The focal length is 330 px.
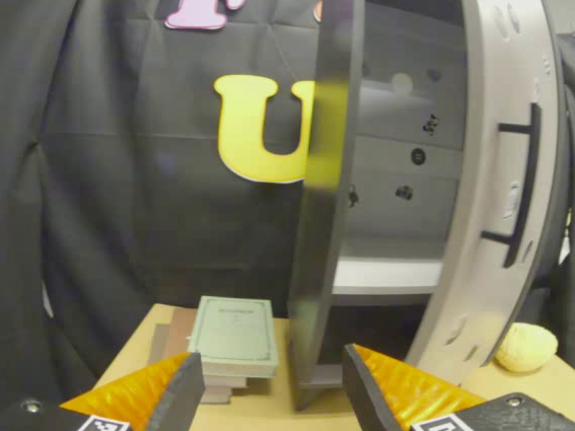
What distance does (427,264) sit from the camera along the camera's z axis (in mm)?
579

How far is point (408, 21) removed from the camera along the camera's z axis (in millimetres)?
621

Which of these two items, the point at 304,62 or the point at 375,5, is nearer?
the point at 375,5

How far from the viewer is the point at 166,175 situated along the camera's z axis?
828 mm

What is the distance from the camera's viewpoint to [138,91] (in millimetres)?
773

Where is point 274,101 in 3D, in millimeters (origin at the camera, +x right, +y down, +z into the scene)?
(-34, -350, 829)

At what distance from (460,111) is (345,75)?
1.548ft

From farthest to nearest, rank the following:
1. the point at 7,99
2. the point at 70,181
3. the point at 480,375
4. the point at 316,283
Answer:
1. the point at 70,181
2. the point at 480,375
3. the point at 7,99
4. the point at 316,283

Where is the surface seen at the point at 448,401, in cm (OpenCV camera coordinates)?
(6.2, 8.1, 9.3)

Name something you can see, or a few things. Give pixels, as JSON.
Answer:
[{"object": "dark handle", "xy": [529, 185]}, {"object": "dark cabinet", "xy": [326, 159]}]

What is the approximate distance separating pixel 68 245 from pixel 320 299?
775 mm

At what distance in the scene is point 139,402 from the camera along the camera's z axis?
9.6 centimetres

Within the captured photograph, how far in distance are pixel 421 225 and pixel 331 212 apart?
16.64 inches

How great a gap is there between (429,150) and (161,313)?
34.90 inches

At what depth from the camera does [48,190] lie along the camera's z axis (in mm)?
748

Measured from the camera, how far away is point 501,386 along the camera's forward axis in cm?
58.9

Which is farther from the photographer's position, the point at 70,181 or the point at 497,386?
the point at 70,181

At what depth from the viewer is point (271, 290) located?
940 mm
